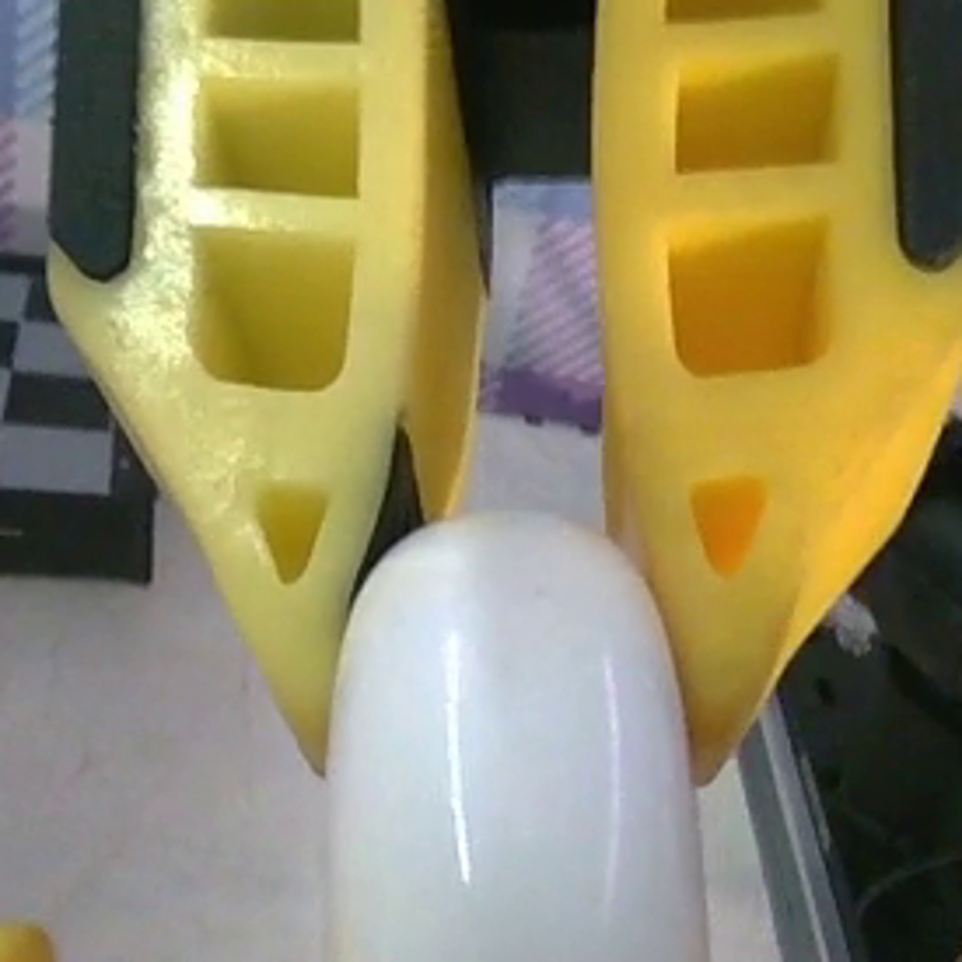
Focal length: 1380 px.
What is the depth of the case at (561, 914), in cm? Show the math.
Actual span: about 2.0 cm
Endpoints: (327, 914), (704, 914)
Span in pixels = 704 - 327 = 377 px
Distance from the camera = focal length * actual span / span in pixels = 1380 * 2.0 / 377 = 7.3 cm
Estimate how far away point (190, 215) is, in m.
0.092
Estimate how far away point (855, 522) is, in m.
0.090
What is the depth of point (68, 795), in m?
0.426
